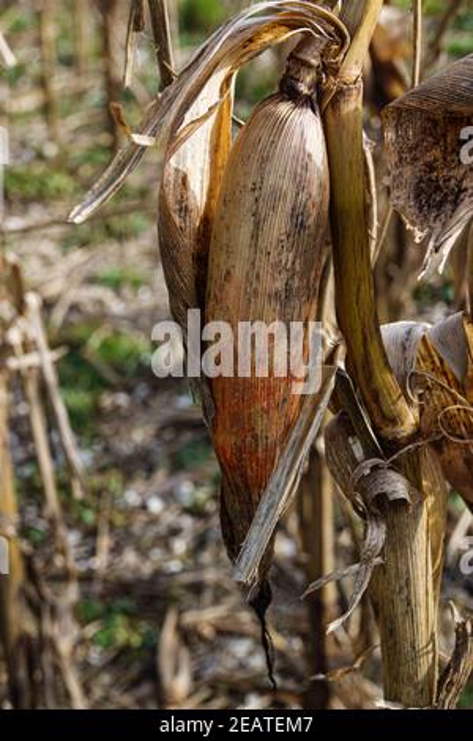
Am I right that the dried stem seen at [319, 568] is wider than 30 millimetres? No
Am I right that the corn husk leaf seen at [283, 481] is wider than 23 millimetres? No
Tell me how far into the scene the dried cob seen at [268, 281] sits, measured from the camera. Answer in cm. 78.6 centimetres
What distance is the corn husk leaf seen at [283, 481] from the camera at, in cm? 80.4 centimetres
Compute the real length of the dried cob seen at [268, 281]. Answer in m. 0.245 metres
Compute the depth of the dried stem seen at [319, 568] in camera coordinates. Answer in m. 1.407 metres
